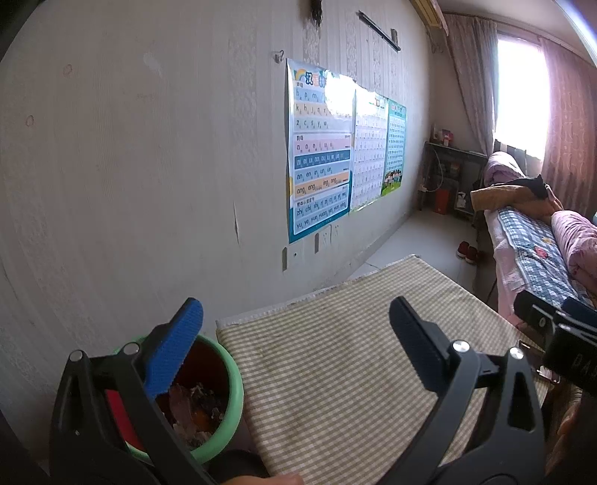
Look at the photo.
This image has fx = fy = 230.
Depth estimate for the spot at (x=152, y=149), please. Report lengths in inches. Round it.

The spot at (x=152, y=149) sits about 14 inches away.

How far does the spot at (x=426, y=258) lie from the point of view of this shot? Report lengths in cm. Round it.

140 centimetres or so.

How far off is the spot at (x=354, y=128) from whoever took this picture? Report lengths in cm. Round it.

Approximately 86 centimetres.

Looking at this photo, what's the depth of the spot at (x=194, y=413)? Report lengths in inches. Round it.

Roughly 12 inches.

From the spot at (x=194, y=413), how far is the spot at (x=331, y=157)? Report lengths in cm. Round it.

That's roughly 86 centimetres.

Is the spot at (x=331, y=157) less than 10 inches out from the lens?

No

